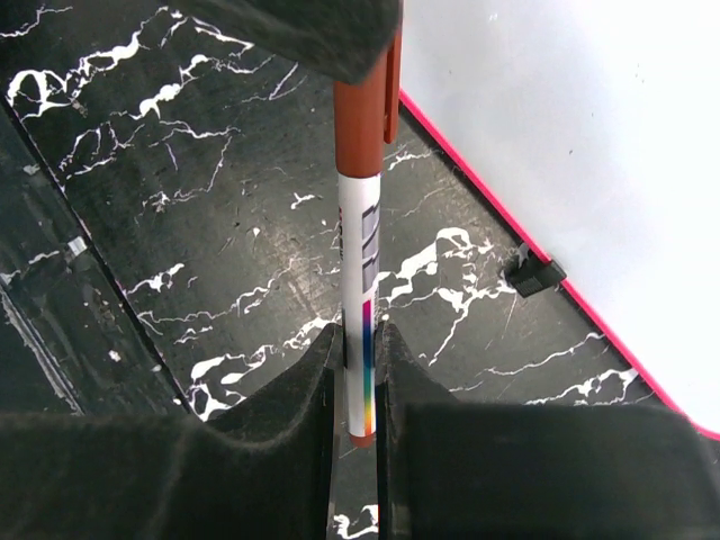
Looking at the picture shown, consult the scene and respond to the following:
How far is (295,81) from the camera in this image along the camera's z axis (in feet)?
0.97

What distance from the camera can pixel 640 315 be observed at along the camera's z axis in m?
0.26

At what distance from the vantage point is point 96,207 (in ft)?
1.03

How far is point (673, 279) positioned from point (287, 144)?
22.6 centimetres

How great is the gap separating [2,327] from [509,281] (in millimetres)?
333

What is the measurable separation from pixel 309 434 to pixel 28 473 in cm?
4.7

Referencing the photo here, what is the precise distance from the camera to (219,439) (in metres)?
0.04

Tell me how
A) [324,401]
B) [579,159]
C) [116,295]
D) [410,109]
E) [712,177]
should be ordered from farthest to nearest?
[116,295] → [410,109] → [579,159] → [712,177] → [324,401]

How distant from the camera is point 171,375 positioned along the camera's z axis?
33.1 cm

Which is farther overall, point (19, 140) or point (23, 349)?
point (23, 349)

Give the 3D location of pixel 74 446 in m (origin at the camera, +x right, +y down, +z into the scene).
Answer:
(-0.019, 0.012, 0.033)

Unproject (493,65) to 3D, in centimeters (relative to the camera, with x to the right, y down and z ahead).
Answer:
(6.2, -9.4, 22.3)

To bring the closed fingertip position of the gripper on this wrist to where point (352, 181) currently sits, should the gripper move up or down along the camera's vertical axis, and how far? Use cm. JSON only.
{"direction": "up", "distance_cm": 3.9}

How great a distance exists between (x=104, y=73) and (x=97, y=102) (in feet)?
0.06

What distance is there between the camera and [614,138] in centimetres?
20.9

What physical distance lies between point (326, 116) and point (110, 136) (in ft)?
0.44

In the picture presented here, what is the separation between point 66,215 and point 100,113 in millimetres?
68

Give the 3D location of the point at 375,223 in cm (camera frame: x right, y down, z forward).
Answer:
(0.4, -1.1, 11.8)

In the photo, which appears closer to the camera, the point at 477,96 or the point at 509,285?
the point at 477,96

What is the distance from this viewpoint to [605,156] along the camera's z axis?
216 millimetres

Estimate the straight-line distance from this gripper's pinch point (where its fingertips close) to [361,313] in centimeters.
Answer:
2.0

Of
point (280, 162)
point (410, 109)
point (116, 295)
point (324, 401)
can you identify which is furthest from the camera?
point (116, 295)

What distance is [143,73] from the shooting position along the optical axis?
0.979ft

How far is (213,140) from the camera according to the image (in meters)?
0.30

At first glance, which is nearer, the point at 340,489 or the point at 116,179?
the point at 116,179

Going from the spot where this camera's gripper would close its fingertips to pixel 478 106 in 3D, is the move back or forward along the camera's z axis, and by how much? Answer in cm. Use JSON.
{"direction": "forward", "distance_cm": 9.2}

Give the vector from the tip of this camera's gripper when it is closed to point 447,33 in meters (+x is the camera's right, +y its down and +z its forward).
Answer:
(0.041, -0.130, 0.078)
